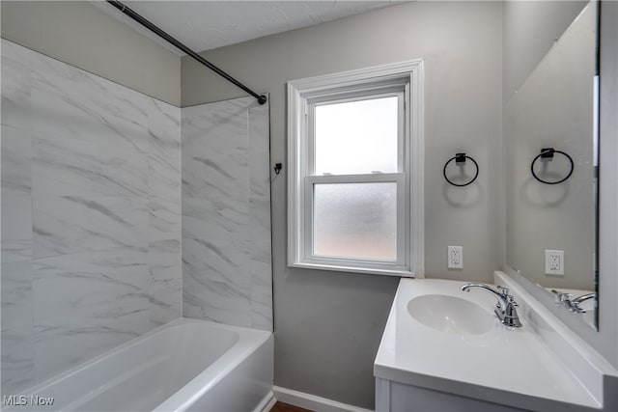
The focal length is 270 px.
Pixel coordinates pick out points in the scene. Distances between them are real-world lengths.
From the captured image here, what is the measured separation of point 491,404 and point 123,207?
2.10m

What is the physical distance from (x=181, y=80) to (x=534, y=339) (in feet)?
8.85

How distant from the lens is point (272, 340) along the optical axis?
6.38 feet

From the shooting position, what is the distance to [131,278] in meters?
1.85

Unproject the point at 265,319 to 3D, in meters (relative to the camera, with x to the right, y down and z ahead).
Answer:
(-0.32, 0.83, 1.97)

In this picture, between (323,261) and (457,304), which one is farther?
(323,261)

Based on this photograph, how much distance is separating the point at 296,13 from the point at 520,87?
4.40 feet

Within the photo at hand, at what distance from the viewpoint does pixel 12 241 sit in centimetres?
131

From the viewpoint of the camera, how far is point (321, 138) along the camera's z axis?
6.37 feet

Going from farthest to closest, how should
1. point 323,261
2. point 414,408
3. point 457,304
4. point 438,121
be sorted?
point 323,261
point 438,121
point 457,304
point 414,408

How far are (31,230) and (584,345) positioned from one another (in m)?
2.25

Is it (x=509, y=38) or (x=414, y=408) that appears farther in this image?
(x=509, y=38)

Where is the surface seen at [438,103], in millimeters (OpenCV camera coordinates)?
(746, -588, 1553)

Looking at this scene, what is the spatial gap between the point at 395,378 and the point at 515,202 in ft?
3.37

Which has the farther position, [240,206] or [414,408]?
[240,206]

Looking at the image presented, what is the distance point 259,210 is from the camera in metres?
1.98

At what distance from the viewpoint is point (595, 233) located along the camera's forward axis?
687 millimetres

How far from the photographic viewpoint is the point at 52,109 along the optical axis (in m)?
1.47

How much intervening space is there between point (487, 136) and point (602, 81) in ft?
2.75

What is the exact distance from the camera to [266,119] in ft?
6.38

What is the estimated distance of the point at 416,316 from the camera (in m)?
1.21

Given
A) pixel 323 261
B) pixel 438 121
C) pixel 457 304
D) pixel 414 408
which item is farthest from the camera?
pixel 323 261

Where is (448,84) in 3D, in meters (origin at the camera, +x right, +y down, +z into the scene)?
(0.79, -0.69, 1.54)
